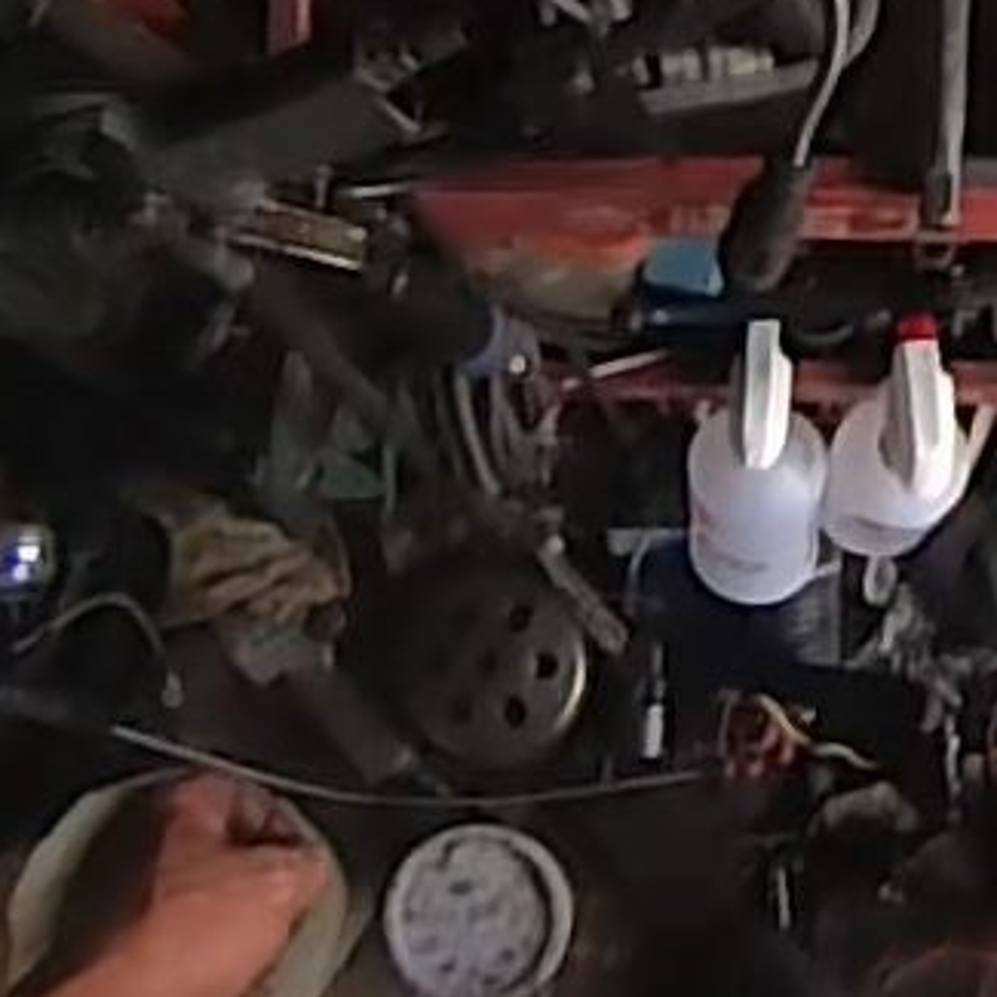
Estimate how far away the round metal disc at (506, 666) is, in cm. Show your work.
Edges: (489, 560), (489, 773)
Actual size ≈ 14.6 cm
Apparent size = 773 - 560 = 213 px
Focal length ≈ 1990 px
Depth = focal length × actual size / apparent size = 1990 × 14.6 / 213 = 136.4 cm
